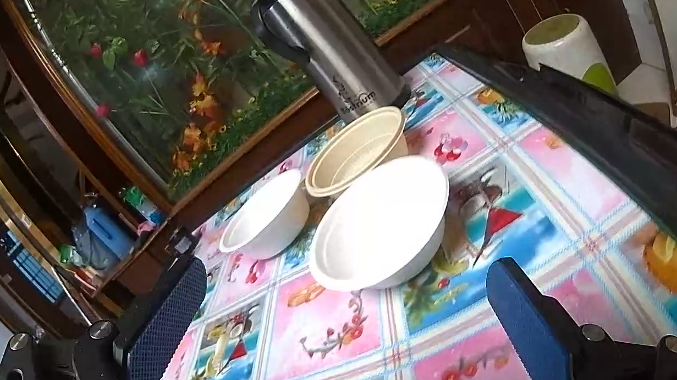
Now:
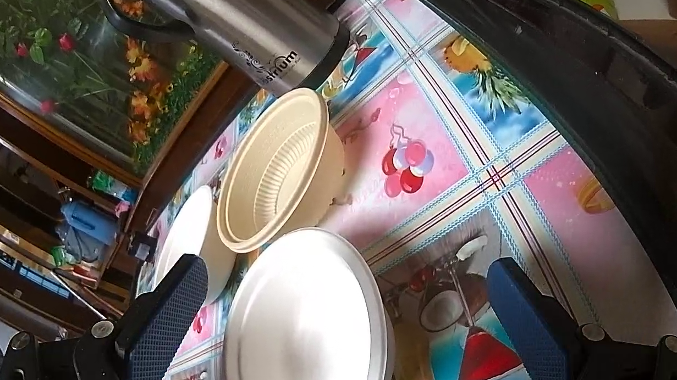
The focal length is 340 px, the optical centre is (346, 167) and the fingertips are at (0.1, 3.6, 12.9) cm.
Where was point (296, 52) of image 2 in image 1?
[374, 93]
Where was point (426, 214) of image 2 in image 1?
[462, 167]
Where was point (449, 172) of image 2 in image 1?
[476, 148]
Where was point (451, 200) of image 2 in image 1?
[477, 158]
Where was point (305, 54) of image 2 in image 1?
[378, 97]
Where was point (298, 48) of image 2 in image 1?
[375, 92]
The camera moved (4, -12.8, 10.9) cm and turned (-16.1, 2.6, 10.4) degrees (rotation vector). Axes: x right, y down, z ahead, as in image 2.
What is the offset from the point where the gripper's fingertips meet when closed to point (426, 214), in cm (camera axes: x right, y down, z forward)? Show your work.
In image 1: (462, 167)
Lens distortion: small
Without the rotation = (462, 167) rotated by (16.1, -2.6, -10.4) degrees = (439, 49)
Shift in y = 49 - 214 = -165 px
Pixels from centre = 49 - 167 = -118 px
Depth = (focal length · move down - pixels from centre · move ahead) / shift = (340 · (-12.8) - (-118) · 10.9) / (-165) = (-4352 - (-1286.2)) / (-165) = -3065.8 / (-165) = 18.6 cm
Right of the camera ≈ 4.5 cm
Down from the camera ≈ 2.6 cm
From the fingertips = (right, down, depth) - fingertips = (4.5, 2.6, 18.6) - (0.1, 3.6, 12.9) = (4.4, -1.0, 5.7) cm
If I closed now, would that point be between the fingertips? no
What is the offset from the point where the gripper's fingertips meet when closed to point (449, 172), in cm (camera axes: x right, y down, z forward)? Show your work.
In image 1: (476, 148)
Lens distortion: small
Without the rotation = (476, 148) rotated by (16.1, -2.6, -10.4) degrees = (452, 26)
Shift in y = 26 - 172 = -146 px
Pixels from centre = 26 - 167 = -141 px
Depth = (focal length · move down - pixels from centre · move ahead) / shift = (340 · (-12.8) - (-141) · 10.9) / (-146) = (-4352 - (-1536.9)) / (-146) = -2815.1 / (-146) = 19.3 cm
Right of the camera ≈ 6.0 cm
Down from the camera ≈ 0.3 cm
From the fingertips = (right, down, depth) - fingertips = (6.0, 0.3, 19.3) - (0.1, 3.6, 12.9) = (5.9, -3.3, 6.4) cm
If I closed now, would that point be between the fingertips? no
